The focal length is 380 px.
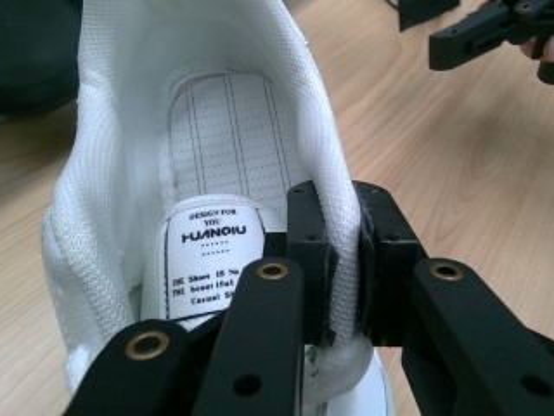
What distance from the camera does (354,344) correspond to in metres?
0.09

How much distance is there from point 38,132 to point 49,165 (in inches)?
0.87

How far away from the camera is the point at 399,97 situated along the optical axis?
309 mm

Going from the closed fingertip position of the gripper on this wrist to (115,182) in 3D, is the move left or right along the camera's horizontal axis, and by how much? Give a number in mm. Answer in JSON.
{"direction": "left", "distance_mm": 63}

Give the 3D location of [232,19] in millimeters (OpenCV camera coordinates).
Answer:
(-16, -67, 135)

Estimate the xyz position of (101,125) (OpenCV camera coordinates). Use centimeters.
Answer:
(-5.1, -2.4, 11.2)

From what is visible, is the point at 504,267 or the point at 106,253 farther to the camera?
the point at 504,267

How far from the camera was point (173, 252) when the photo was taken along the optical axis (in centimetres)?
11.9

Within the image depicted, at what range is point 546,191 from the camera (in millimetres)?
311

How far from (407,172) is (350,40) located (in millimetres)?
132

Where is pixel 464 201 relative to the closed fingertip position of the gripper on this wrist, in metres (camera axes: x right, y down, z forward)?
(0.128, -0.007, 0.169)

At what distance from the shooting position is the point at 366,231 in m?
0.09

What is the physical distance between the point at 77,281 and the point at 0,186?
0.14m

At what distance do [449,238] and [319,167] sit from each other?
0.20 meters

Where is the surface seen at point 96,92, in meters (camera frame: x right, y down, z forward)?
(-0.055, -0.035, 0.118)

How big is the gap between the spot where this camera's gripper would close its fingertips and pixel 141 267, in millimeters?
72

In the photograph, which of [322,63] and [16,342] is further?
[322,63]

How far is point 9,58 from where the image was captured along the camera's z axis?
19.0 centimetres

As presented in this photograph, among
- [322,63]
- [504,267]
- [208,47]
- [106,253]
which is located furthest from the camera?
[322,63]

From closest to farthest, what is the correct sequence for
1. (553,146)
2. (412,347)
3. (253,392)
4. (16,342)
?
(253,392) < (412,347) < (16,342) < (553,146)

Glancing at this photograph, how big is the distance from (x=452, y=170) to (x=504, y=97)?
0.13 m

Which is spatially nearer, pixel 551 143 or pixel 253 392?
pixel 253 392

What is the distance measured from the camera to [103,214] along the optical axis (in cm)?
10.3

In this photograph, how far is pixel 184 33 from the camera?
144 millimetres

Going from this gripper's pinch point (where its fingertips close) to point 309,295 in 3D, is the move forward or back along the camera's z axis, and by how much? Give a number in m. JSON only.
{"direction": "back", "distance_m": 0.031}

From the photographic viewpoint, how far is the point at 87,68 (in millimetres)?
119

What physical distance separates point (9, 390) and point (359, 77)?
0.970 ft
